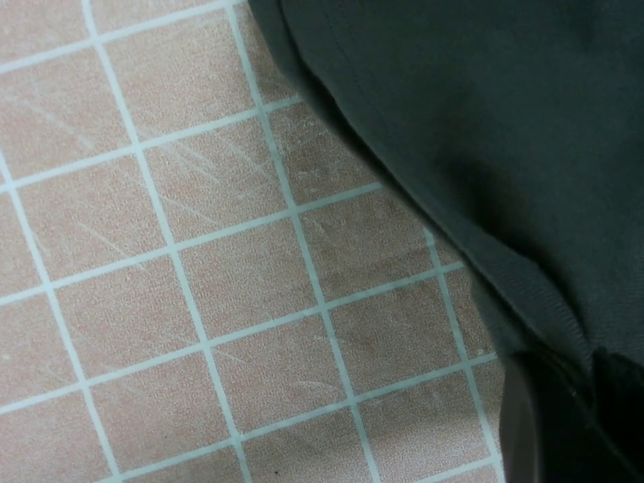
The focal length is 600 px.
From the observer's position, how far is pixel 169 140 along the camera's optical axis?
0.756 ft

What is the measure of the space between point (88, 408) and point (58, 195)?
3.27 inches

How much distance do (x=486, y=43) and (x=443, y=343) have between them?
11.8cm

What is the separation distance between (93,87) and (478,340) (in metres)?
0.177

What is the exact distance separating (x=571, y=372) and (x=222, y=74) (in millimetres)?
170

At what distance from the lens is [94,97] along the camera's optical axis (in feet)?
0.745

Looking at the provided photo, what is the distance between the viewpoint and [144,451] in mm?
241

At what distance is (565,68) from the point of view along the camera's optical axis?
0.758ft

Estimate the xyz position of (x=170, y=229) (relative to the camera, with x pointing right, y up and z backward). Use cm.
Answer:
(-5.8, 0.4, -23.4)

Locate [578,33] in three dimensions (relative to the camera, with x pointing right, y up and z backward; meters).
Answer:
(0.098, 0.079, -0.231)

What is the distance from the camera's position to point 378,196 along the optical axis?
0.236m

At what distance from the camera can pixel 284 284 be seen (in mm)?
238

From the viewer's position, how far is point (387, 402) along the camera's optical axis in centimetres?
24.3

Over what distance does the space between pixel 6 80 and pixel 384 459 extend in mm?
204

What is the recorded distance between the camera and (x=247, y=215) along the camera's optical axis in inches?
9.24

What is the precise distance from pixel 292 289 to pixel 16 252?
0.104m

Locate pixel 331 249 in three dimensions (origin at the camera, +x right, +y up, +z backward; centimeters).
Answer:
(0.4, -0.3, -23.7)

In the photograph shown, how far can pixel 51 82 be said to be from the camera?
0.226 meters
